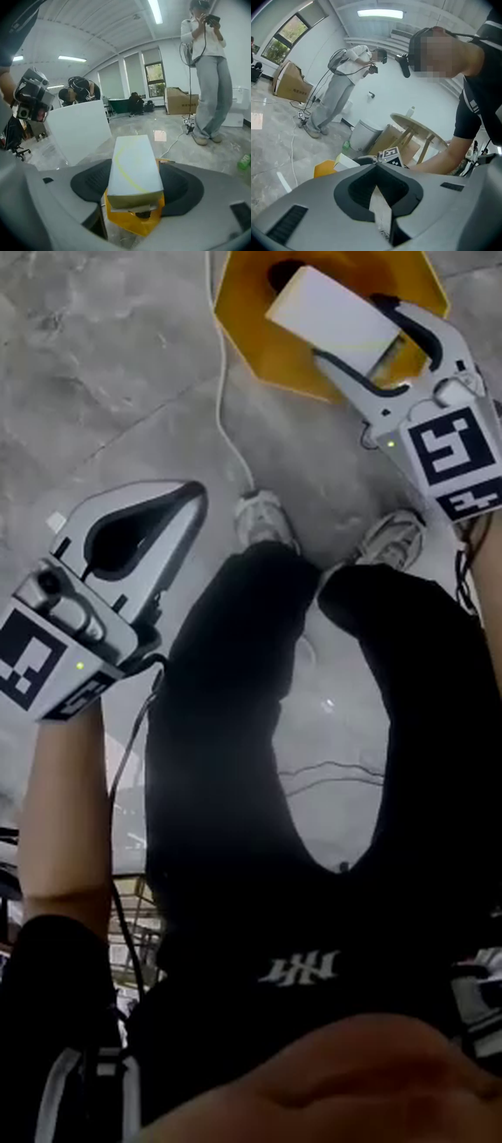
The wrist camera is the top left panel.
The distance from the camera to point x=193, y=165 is 36.3 centimetres.
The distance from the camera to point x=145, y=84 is 274.7 centimetres.
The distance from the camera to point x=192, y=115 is 110.8 centimetres.
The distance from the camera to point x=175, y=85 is 207.8 centimetres.
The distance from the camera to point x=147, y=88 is 276.2 centimetres.
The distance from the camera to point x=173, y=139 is 71.4 centimetres.
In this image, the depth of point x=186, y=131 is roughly 73.3 centimetres.
